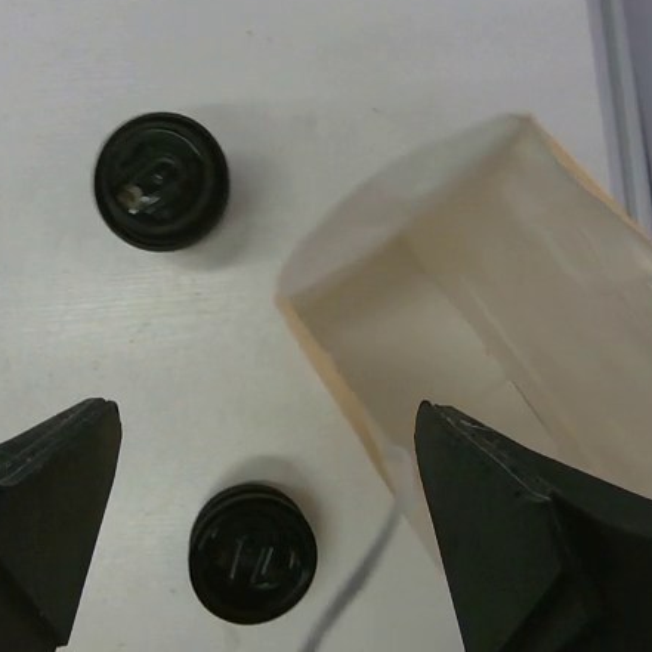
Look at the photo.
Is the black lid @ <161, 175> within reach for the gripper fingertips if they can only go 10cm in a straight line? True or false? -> False
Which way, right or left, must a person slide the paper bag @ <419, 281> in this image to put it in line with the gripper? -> left
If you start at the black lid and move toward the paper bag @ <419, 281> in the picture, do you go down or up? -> down
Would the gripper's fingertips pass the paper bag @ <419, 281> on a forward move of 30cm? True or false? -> True
